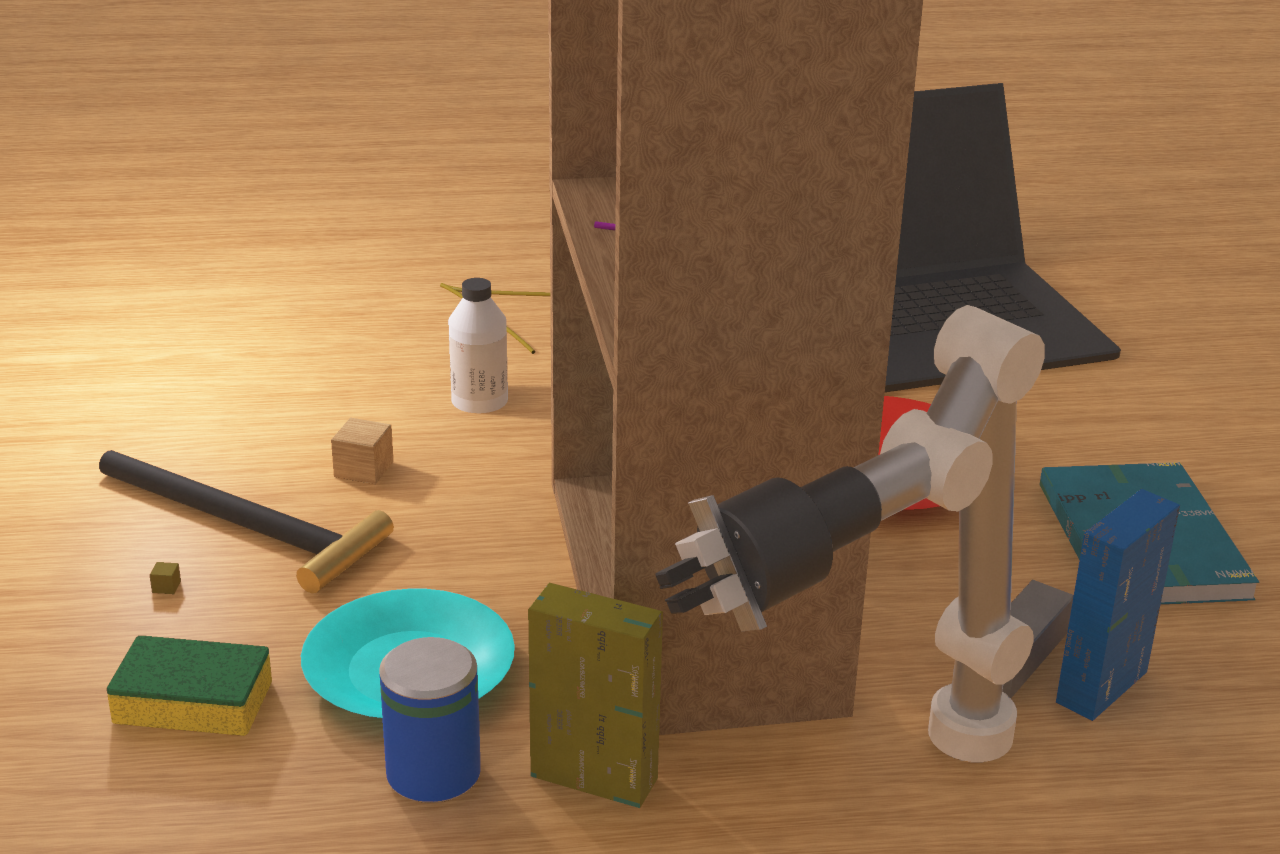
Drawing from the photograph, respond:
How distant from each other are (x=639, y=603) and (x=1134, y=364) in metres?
0.86

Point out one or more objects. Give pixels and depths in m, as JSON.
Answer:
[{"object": "sponge", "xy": [190, 685], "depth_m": 1.497}, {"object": "bottle", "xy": [478, 350], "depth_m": 1.915}]

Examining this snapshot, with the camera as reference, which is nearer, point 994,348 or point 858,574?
point 994,348

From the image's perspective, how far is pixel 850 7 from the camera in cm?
122.2

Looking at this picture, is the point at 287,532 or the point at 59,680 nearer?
the point at 59,680

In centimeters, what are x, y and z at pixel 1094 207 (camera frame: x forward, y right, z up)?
(244.6, 59.8, 28.9)

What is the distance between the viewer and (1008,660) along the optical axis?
144.5 centimetres

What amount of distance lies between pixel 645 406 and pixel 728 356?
71 mm

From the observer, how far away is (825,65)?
1.24m

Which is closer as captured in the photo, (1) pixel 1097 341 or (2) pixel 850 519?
(2) pixel 850 519

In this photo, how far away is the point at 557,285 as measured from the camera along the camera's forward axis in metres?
1.71

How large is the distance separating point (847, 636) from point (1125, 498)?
0.44m

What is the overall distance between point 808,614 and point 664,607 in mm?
118

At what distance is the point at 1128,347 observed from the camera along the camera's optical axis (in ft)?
6.92

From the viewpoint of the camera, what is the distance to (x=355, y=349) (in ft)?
6.79

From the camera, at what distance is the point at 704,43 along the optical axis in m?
1.22

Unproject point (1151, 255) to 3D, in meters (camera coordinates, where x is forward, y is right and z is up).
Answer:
(2.321, 0.639, 0.214)

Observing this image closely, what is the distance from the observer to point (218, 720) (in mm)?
1493
